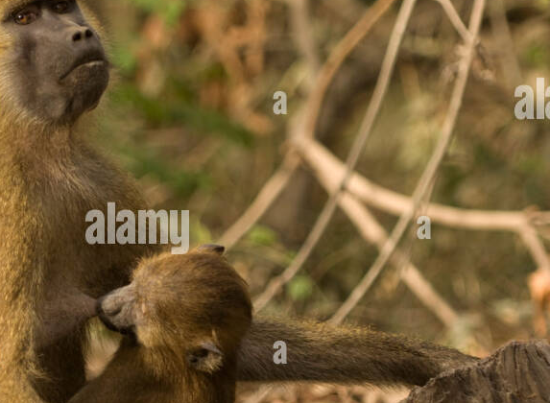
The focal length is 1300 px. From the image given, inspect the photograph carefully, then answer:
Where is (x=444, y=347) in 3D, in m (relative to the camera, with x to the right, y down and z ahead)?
(0.75, 0.65, 5.85)

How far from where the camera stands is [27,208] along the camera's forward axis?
16.6 ft

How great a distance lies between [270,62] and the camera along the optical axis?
12.3 m

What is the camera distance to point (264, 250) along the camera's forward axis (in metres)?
9.63

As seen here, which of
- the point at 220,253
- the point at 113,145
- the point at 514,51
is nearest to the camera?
the point at 220,253

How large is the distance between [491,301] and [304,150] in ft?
8.01

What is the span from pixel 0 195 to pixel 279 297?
4.97 meters

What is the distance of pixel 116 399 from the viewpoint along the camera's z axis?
5.05 m

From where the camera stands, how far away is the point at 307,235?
1133cm

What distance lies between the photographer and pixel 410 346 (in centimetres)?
582

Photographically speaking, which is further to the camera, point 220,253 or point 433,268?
point 433,268

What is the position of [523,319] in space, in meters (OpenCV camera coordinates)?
(1.86, 0.89, 10.01)

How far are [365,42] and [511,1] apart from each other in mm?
1319

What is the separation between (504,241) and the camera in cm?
1180

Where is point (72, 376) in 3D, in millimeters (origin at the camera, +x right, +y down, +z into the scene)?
(-865, 750, 5488)

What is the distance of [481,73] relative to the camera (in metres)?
7.31

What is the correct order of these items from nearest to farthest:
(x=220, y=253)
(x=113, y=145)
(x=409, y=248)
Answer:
(x=220, y=253), (x=409, y=248), (x=113, y=145)

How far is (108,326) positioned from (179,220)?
2773mm

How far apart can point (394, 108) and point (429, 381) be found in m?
9.85

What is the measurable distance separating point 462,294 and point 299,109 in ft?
7.30

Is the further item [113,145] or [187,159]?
[187,159]

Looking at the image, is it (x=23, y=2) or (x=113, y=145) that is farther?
(x=113, y=145)

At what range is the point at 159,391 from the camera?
5049 millimetres
